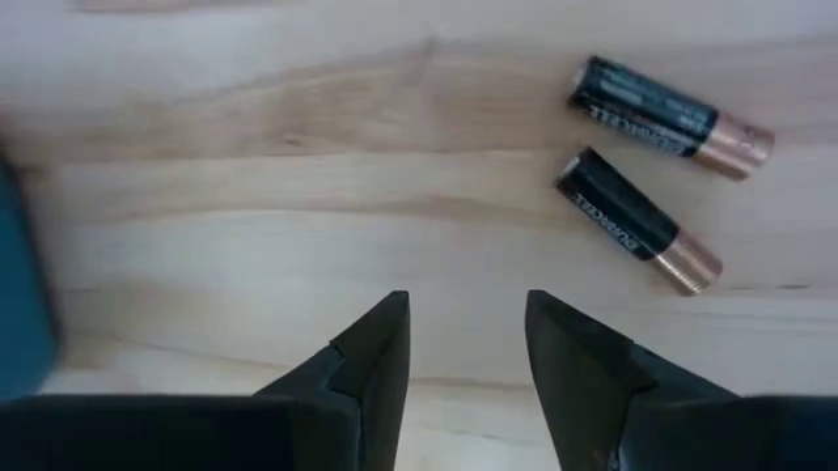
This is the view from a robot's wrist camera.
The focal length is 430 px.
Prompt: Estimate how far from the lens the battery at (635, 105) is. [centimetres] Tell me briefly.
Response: 10.5 cm, roughly.

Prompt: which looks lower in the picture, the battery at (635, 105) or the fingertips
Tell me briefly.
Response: The fingertips are lower in the picture.

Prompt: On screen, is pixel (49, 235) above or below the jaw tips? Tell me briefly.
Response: Pixel (49, 235) appears above the jaw tips in the 2D image.

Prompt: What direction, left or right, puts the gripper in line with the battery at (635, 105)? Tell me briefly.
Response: Confirmed: right.

